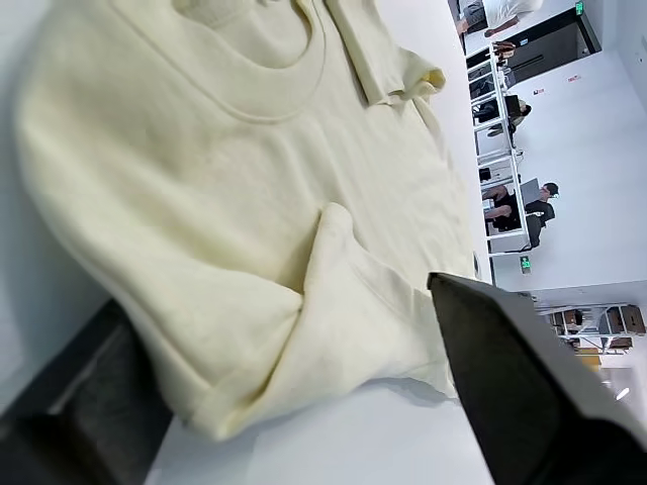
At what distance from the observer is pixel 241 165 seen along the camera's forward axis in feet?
0.36

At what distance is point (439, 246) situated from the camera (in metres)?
0.29

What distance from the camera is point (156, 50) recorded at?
81mm

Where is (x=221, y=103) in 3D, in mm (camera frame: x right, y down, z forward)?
(-33, -50, 99)

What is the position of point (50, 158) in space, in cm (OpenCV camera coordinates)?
(-5.4, -2.0, 6.0)

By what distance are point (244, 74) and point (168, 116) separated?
0.142 feet

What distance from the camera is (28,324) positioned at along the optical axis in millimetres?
65

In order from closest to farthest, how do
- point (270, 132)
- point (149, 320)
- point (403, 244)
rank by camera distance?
point (149, 320) → point (270, 132) → point (403, 244)

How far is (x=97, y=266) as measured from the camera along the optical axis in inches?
2.33

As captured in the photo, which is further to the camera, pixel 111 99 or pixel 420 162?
pixel 420 162

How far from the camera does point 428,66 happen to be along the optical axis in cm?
29.3

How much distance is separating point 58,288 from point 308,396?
2.72 inches

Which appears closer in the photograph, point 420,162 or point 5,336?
point 5,336

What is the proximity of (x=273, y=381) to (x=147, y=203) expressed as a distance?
53mm

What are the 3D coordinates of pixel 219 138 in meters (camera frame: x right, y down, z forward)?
(-0.034, -0.040, 0.101)

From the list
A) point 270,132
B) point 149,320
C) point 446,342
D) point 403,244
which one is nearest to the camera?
point 149,320

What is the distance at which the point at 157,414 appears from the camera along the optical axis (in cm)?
6.8

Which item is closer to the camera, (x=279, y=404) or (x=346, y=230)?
(x=279, y=404)

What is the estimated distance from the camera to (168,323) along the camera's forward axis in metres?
0.06

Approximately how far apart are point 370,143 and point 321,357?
166mm

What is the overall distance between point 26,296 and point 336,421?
0.389 feet

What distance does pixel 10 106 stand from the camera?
6.8cm

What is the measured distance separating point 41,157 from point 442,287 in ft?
0.33
